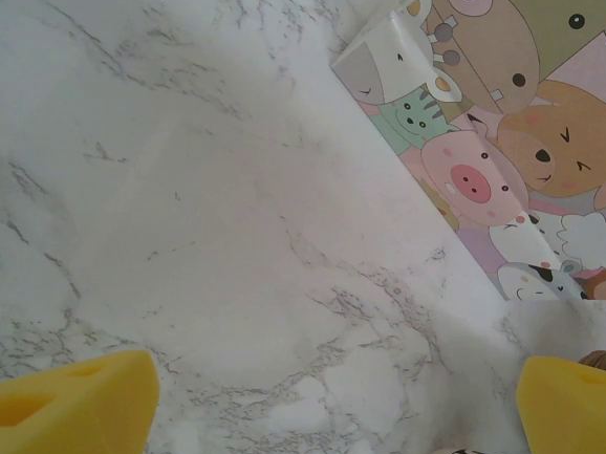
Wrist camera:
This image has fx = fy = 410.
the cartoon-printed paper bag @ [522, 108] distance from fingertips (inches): 6.1
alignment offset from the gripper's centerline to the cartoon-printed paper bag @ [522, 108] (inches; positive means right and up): 3.2, 1.5
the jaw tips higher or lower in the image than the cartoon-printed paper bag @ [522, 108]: lower
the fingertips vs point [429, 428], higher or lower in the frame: higher
